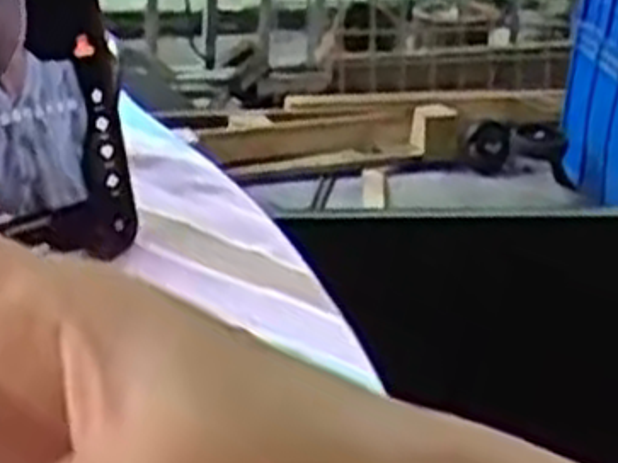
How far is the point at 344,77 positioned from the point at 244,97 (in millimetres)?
238

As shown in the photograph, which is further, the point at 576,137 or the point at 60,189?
the point at 576,137

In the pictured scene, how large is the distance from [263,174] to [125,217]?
6.872 ft

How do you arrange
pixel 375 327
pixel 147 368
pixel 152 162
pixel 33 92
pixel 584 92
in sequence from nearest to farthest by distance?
pixel 147 368 → pixel 33 92 → pixel 152 162 → pixel 375 327 → pixel 584 92

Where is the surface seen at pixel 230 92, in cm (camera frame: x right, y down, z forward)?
(-17.5, -31.0, 280.5)

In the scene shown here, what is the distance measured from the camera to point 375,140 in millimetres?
2623

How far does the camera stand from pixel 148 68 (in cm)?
281.3

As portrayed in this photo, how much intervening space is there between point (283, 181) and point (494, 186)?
44.5 cm

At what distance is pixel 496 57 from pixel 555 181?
47.2 centimetres

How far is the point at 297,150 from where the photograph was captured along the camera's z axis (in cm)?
262.9

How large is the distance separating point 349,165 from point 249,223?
6.781 feet

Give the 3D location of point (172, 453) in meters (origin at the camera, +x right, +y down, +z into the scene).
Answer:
(-0.023, 0.037, 0.213)

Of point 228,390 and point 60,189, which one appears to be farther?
point 60,189

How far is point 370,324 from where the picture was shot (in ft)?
3.856

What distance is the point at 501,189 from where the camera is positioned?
2646 millimetres

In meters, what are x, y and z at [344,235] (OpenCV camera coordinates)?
(0.032, 0.004, 1.112)

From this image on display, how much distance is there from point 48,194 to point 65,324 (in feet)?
0.901

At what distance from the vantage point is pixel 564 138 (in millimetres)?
2565

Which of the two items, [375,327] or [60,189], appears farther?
[375,327]

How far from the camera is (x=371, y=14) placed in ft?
9.030

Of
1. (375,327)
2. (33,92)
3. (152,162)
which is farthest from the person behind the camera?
(375,327)

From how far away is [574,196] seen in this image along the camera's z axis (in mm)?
2592

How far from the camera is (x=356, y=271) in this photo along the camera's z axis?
1.139 m
